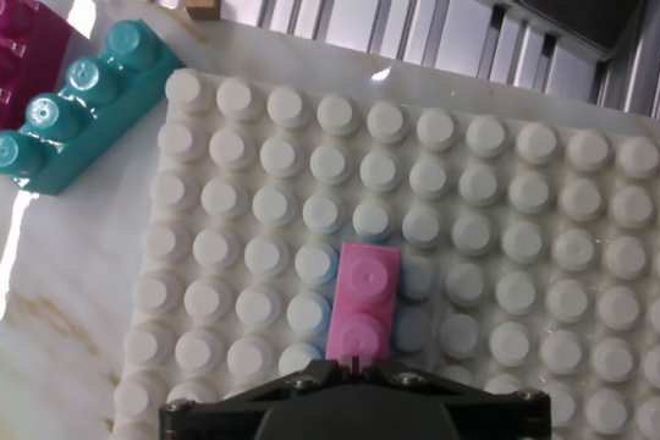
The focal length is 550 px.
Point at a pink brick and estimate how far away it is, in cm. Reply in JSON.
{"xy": [368, 270], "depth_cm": 28.5}
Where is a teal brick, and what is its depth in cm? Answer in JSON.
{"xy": [77, 120], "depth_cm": 34.2}
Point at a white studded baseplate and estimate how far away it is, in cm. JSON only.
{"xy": [566, 230], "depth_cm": 35.6}
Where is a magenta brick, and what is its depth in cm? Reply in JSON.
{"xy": [17, 50], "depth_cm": 35.1}
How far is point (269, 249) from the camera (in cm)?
35.2
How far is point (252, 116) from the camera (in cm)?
35.4
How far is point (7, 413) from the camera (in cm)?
38.5
